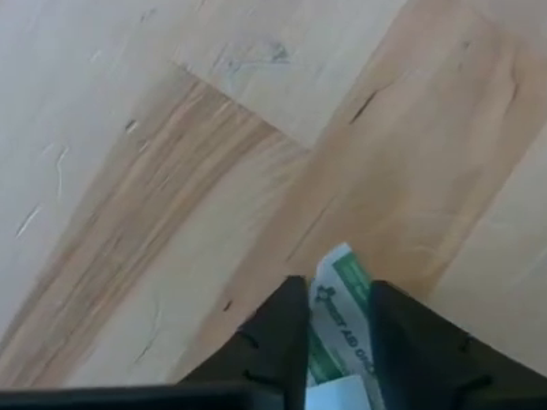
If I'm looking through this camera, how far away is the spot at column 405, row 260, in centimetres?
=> I'd say 10.4 cm.
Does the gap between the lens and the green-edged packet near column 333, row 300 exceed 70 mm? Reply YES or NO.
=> YES
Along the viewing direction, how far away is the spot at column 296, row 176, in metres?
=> It's roughly 0.107 m from the lens.
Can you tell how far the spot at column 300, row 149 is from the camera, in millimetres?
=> Around 107 mm.
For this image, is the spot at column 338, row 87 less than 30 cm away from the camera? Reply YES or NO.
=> YES
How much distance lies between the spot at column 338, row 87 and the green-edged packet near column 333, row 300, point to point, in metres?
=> The distance is about 0.051 m.
